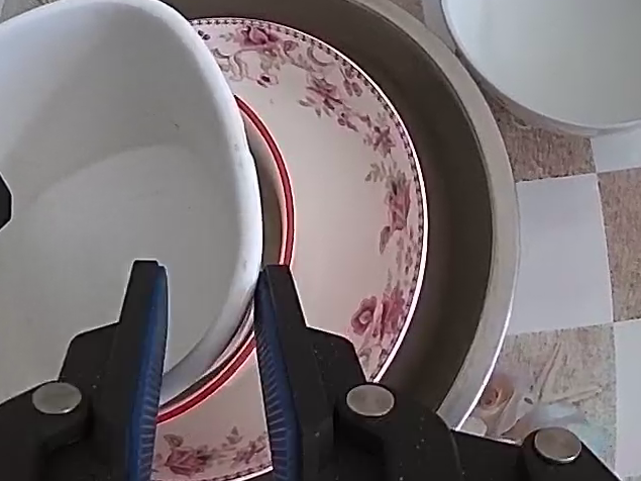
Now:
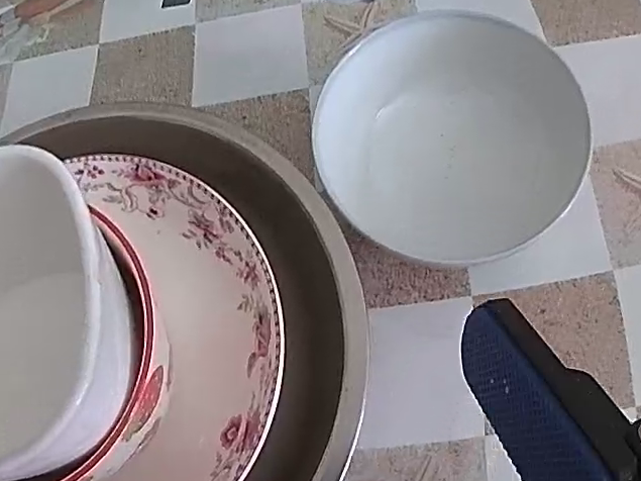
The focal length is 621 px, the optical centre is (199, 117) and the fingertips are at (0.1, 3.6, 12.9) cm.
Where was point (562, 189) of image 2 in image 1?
out of view
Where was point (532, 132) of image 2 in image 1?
out of view
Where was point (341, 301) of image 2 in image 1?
[486, 165]
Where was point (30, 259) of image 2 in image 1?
[128, 123]
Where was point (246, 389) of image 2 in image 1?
[380, 268]
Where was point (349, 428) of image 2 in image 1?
[502, 302]
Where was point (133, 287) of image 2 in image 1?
[261, 157]
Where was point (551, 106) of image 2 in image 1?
out of view
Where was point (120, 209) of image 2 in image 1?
[227, 78]
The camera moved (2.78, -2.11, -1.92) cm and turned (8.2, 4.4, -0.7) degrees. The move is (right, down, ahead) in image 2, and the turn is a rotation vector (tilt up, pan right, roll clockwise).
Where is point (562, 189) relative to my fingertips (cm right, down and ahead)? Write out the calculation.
Match in image 1: out of view, so can't triangulate
Depth ≈ 20.7 cm
Right of the camera ≈ 13.9 cm
Down from the camera ≈ 2.8 cm
Offset = (right, down, depth) - fingertips = (13.9, 2.8, 20.7) - (0.1, 3.6, 12.9) = (13.8, -0.8, 7.8) cm
Is that point where the fingertips would close? no
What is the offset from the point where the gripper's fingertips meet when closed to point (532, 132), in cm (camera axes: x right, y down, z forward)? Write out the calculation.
Match in image 1: out of view, so can't triangulate
Depth ≈ 23.9 cm
Right of the camera ≈ 14.3 cm
Down from the camera ≈ 0.7 cm
Offset = (right, down, depth) - fingertips = (14.3, 0.7, 23.9) - (0.1, 3.6, 12.9) = (14.2, -2.9, 11.0) cm
Is that point where the fingertips would close? no
